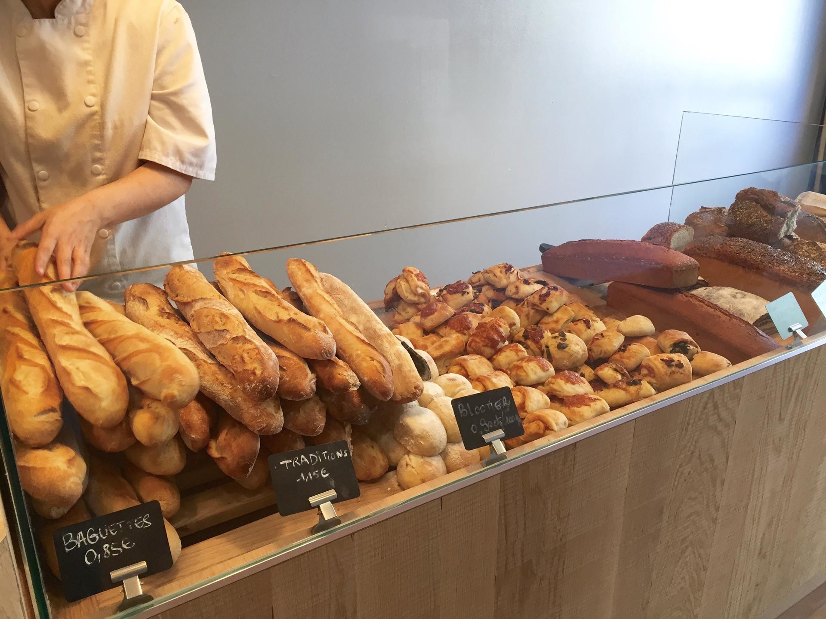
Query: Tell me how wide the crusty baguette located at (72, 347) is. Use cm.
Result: 6.1
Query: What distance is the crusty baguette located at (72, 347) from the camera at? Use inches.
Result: 49.4
